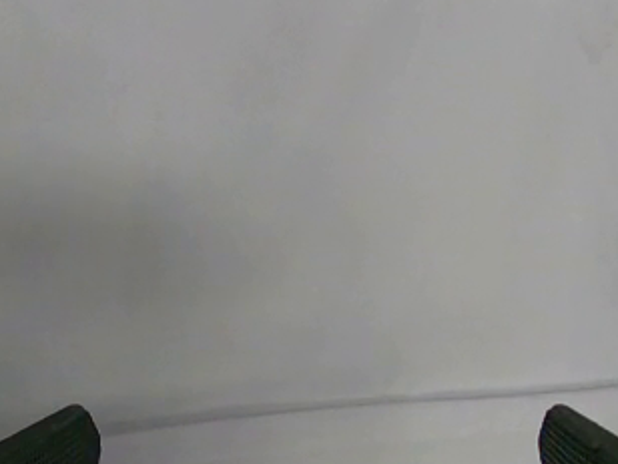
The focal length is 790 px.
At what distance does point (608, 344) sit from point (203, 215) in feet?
0.499

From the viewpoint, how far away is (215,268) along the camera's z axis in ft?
0.645

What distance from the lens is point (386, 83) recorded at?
219mm

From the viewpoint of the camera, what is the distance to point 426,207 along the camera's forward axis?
8.90 inches

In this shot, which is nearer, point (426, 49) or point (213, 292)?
point (213, 292)

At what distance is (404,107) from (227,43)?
0.174 ft

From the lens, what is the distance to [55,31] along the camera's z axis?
7.03 inches

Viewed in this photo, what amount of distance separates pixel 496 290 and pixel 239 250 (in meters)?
0.086

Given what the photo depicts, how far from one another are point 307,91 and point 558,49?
0.090m

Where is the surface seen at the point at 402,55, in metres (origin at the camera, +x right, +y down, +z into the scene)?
(0.026, -0.048, 0.221)

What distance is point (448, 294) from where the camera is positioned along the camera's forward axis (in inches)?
9.08

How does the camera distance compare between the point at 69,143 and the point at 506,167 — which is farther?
the point at 506,167

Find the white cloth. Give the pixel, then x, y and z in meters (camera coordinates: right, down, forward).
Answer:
(342,197), at (0.009, -0.009, 0.213)

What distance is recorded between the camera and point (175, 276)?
0.629ft

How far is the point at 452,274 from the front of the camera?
231 mm

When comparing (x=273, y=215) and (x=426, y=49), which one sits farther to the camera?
(x=426, y=49)

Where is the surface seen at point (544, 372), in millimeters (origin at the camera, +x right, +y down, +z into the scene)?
(77, 46, 250)

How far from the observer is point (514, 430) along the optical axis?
24.5 centimetres
